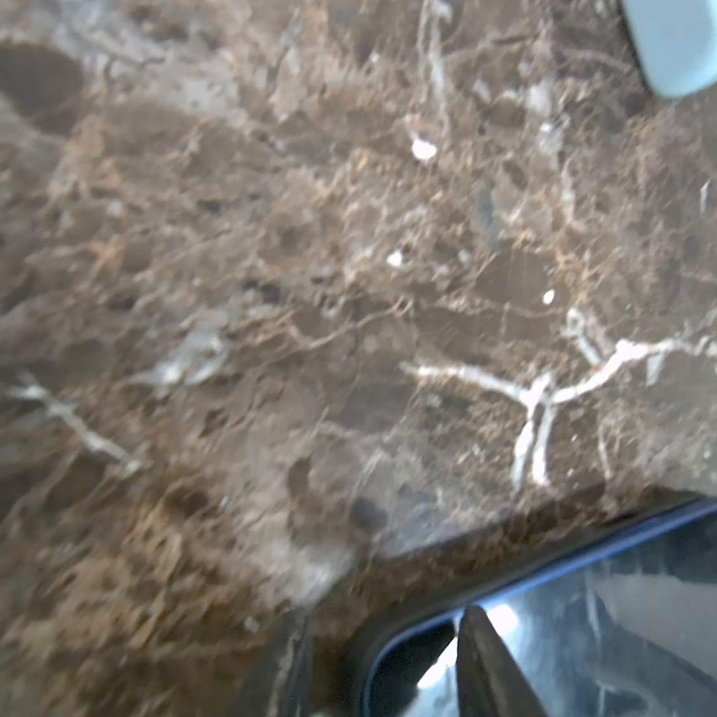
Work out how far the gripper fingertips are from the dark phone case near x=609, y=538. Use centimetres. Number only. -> 7.2
